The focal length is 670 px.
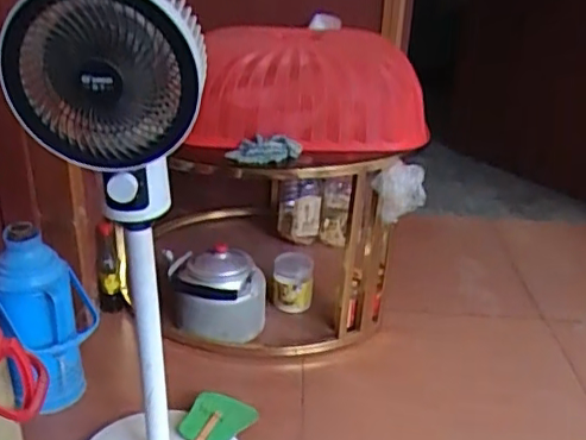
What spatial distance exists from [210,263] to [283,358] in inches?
10.13

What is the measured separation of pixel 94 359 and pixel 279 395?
0.415 m

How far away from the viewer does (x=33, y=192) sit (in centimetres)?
124.9

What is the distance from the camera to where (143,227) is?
877mm

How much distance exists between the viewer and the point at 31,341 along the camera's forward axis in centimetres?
115.0

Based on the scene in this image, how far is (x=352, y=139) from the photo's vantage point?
1.286m

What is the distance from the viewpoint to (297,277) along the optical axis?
1.525 metres

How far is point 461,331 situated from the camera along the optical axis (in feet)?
5.062

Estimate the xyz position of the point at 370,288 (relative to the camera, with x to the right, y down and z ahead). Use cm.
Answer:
(17.4, 15.6, 154.0)

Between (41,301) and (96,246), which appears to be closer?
(41,301)

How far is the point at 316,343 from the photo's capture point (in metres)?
1.460

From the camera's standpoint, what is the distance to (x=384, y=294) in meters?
1.544

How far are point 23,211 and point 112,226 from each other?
244 mm

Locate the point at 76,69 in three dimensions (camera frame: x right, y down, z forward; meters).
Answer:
(-0.227, -0.158, 0.701)

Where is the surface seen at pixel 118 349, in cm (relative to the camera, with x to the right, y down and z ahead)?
(-37.2, 27.5, 140.0)

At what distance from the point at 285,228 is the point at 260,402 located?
627 mm

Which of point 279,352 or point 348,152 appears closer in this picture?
point 348,152

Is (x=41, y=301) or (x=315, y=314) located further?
(x=315, y=314)

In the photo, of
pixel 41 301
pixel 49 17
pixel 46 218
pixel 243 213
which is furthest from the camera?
pixel 243 213

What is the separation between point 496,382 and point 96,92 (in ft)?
3.517

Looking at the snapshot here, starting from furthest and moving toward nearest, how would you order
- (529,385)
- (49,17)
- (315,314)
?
(315,314), (529,385), (49,17)

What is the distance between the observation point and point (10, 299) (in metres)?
1.138

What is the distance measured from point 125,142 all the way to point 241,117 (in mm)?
492
